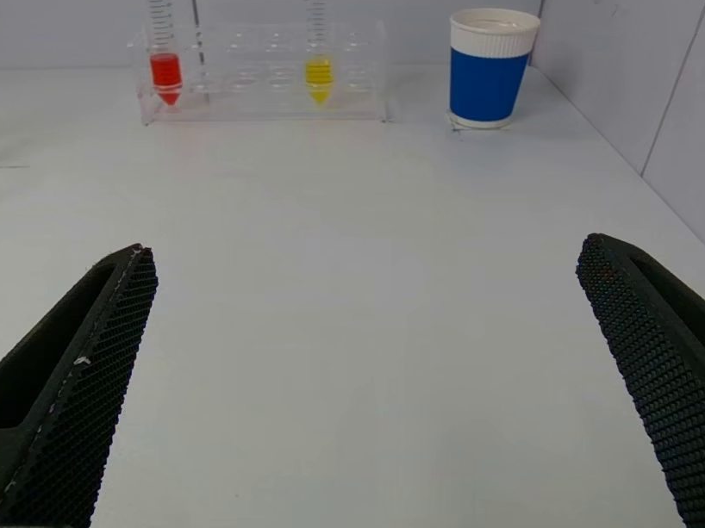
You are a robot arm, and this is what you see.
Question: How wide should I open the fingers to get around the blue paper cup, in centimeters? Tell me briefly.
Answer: The blue paper cup: about 6 centimetres.

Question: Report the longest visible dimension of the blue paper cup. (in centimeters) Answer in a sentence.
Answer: It's 11 centimetres long.

